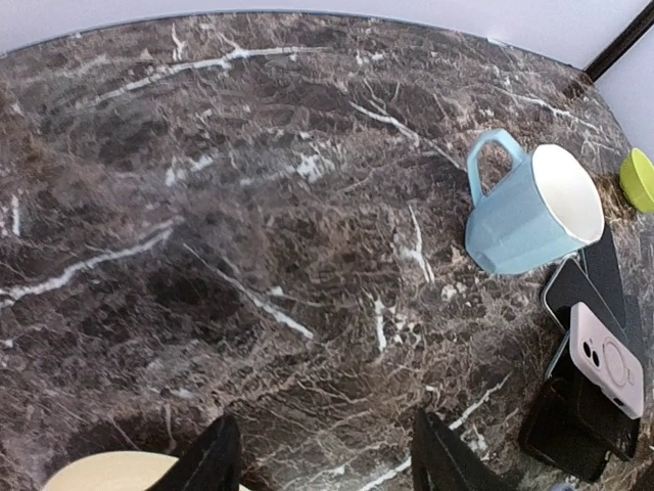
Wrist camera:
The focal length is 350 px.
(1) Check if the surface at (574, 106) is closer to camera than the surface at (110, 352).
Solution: no
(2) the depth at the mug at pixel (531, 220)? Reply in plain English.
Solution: 0.211 metres, roughly.
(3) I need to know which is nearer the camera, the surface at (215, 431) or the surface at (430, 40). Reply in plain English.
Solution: the surface at (215, 431)
